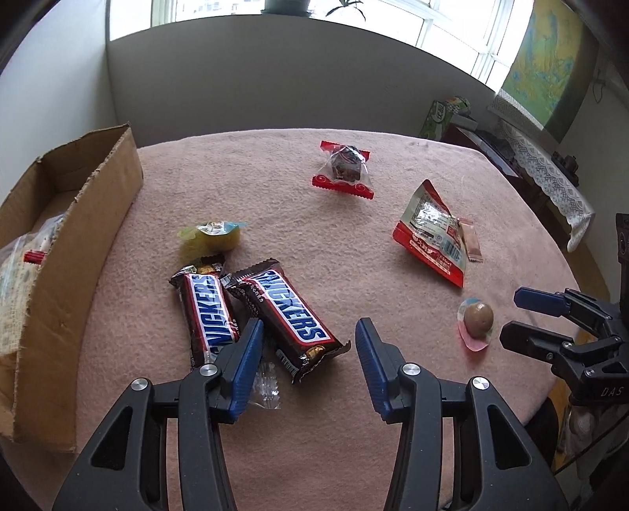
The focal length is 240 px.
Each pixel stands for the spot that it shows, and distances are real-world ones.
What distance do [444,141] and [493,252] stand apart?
30.65 inches

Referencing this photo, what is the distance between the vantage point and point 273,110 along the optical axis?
630mm

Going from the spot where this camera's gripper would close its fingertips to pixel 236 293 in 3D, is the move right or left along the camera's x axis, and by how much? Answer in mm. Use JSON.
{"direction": "left", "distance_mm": 41}

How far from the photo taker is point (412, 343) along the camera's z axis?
5.62 inches

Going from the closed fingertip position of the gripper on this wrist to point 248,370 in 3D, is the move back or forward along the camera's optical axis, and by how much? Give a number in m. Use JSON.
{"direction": "back", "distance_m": 0.046}

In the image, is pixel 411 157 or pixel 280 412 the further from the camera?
pixel 411 157

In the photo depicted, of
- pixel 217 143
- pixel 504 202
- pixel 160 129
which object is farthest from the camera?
pixel 160 129

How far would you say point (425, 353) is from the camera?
0.457 ft

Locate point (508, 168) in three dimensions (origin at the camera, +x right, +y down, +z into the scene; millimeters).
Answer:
(749, -349, 635)

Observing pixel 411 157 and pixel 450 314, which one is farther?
pixel 411 157

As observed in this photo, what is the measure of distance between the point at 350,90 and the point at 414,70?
273 mm

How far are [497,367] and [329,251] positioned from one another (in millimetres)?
169

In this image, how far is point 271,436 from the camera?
0.100m

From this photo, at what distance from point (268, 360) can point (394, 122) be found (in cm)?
94.9

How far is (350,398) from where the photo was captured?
11.8 cm

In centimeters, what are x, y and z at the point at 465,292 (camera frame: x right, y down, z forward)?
(13.2, 2.7, 17.4)

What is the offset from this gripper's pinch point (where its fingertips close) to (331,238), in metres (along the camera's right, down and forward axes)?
(0.016, -0.052, 0.056)

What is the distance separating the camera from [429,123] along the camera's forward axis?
2.570 ft

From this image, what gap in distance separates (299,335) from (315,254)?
75mm

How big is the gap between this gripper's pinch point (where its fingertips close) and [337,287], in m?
0.039

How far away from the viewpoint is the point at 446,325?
6.05 inches

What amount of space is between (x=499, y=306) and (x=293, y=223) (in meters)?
0.203

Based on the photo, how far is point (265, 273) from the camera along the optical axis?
139mm

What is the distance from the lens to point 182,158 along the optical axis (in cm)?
21.9

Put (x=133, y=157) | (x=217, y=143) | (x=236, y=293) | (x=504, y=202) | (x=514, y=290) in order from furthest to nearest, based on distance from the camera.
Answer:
(x=504, y=202)
(x=217, y=143)
(x=514, y=290)
(x=133, y=157)
(x=236, y=293)

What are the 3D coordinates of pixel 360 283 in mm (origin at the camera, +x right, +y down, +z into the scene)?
(35, 16, 165)

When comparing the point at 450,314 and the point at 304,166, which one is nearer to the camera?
the point at 450,314
